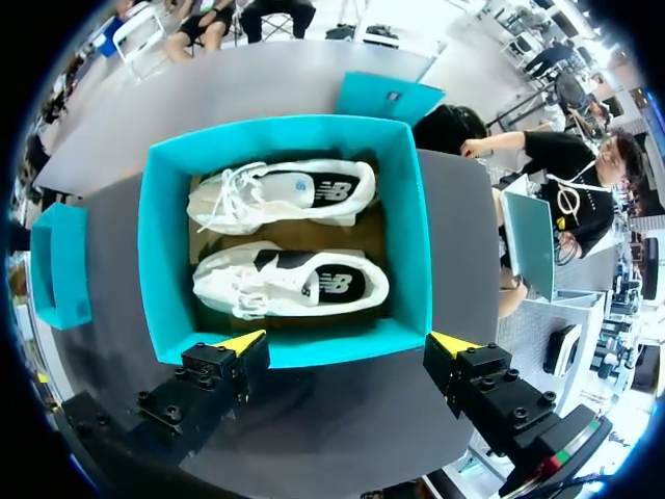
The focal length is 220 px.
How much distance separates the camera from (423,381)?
0.407 metres

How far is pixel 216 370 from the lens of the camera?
2.45 inches

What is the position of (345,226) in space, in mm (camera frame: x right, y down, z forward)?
(-4, -50, 371)

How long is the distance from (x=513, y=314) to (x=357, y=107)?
191.5 centimetres

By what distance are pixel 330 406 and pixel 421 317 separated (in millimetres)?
280

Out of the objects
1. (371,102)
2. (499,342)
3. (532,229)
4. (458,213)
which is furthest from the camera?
(499,342)

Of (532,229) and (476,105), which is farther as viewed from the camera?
(476,105)

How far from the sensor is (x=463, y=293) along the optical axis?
1.399 ft

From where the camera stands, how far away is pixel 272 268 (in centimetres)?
26.5

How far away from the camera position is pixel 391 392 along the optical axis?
39.3 cm

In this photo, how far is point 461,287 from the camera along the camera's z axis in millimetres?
426

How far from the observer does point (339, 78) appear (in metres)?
0.604

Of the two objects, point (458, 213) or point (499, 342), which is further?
point (499, 342)

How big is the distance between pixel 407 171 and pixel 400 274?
6.04 inches

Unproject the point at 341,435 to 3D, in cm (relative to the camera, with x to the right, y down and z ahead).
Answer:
(-1.4, 40.5, 37.1)

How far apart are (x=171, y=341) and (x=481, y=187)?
27.29 inches

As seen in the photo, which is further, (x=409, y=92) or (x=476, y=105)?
(x=476, y=105)

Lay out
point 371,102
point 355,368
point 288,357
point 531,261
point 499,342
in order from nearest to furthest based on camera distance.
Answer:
point 288,357, point 355,368, point 531,261, point 371,102, point 499,342

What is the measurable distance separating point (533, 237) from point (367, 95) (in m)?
0.812

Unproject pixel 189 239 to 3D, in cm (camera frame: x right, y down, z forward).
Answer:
(-28.2, -2.8, 31.6)

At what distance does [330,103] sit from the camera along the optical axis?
2.487 ft

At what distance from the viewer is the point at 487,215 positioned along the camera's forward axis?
44.8 centimetres

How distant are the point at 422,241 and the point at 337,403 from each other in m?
0.356
